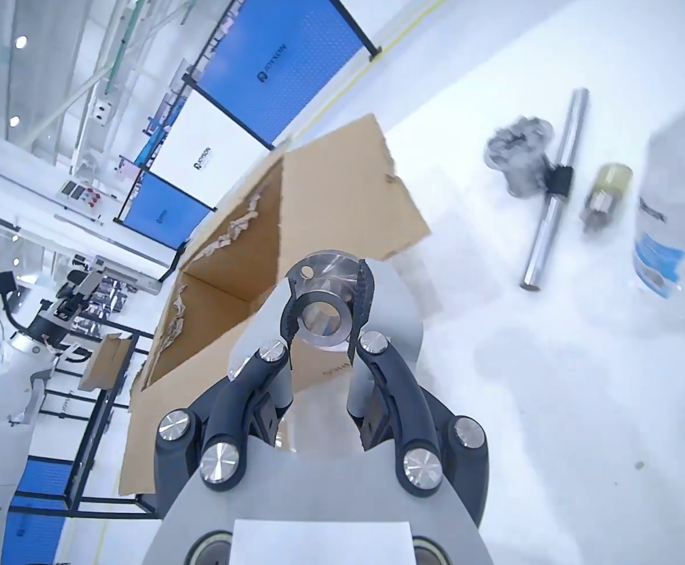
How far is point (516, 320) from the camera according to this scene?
237 mm

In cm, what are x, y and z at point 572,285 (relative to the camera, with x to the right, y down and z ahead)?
(18.1, 0.3, 21.7)

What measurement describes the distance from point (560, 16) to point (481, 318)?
0.411 meters

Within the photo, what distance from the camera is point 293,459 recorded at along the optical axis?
0.072 m

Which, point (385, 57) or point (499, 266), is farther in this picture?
point (385, 57)

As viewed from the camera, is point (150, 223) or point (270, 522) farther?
point (150, 223)

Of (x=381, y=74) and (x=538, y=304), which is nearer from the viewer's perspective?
(x=538, y=304)

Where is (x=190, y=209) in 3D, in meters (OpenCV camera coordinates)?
(-2.291, -1.070, 3.936)

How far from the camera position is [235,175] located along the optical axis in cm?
350.0

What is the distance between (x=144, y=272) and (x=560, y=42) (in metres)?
5.522

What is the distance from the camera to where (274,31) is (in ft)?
7.315

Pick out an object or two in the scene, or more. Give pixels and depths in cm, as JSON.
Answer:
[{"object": "metal collar", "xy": [321, 318], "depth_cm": 13.3}, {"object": "steel rod", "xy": [553, 189], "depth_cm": 24.2}, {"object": "brass-coloured cylinder", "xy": [604, 191], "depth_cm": 20.8}]

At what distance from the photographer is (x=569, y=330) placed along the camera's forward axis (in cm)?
20.7

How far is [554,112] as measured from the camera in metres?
0.279

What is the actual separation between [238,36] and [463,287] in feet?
10.240

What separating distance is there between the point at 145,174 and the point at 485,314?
4424mm

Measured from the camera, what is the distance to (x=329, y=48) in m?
2.352

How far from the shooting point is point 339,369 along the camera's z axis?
0.345 m
